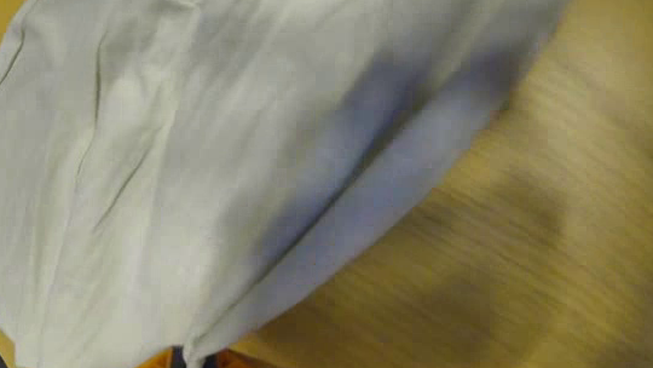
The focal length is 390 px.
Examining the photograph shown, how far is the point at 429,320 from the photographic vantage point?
0.391 ft

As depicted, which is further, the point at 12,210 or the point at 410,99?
the point at 12,210

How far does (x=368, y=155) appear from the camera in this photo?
0.125 m

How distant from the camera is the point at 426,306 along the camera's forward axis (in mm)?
120

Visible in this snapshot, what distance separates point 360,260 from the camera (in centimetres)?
12.8

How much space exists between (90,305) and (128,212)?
2.11 inches

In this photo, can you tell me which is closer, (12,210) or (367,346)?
(367,346)

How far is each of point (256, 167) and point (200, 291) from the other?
0.181 feet

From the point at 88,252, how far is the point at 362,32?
0.156 m

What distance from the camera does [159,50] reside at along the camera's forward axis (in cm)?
15.4

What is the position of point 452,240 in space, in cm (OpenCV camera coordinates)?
(4.2, 2.0, 12.2)

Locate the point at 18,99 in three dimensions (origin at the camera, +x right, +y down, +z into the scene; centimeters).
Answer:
(-21.0, -7.1, 20.2)

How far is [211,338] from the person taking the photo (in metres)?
0.124

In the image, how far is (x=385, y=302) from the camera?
12.4cm

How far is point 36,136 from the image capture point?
0.595ft

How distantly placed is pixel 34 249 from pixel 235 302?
0.428 feet

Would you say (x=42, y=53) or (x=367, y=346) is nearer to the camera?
(x=367, y=346)

